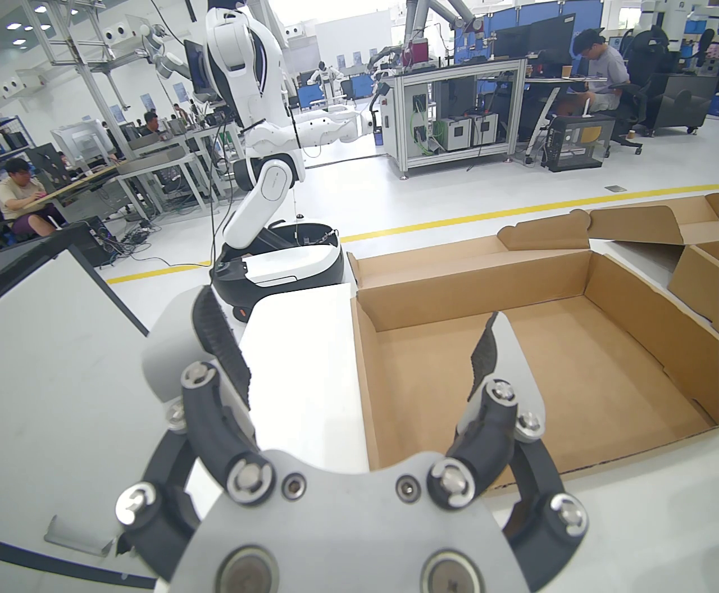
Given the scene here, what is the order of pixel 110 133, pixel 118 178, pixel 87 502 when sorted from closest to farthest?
pixel 87 502
pixel 118 178
pixel 110 133

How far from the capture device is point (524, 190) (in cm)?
223.0

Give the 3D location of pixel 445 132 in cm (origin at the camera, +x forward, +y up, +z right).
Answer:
(271.3, 172.6, 98.4)

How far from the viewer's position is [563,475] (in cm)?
20.6

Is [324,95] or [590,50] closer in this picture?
[590,50]

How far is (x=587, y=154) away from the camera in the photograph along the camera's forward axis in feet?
7.977

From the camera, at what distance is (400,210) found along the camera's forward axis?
7.563 ft

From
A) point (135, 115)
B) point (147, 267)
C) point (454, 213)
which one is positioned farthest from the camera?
point (135, 115)

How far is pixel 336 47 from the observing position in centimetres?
400.0

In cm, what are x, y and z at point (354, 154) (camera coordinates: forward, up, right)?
(381.1, 208.9, 6.2)

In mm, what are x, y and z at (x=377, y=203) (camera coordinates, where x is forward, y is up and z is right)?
(2502, 898, 256)

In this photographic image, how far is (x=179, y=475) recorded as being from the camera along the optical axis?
74 mm

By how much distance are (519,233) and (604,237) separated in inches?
5.44

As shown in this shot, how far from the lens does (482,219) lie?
1.995m

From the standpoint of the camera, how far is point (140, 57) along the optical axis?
2886 mm

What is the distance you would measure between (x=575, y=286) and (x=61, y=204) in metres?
4.128

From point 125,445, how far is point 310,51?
5530 mm

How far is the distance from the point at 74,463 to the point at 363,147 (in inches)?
175.36

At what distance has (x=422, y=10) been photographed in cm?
235.0

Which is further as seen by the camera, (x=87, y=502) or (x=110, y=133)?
(x=110, y=133)

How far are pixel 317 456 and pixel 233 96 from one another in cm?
111.9

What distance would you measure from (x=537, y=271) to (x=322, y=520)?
0.392 m
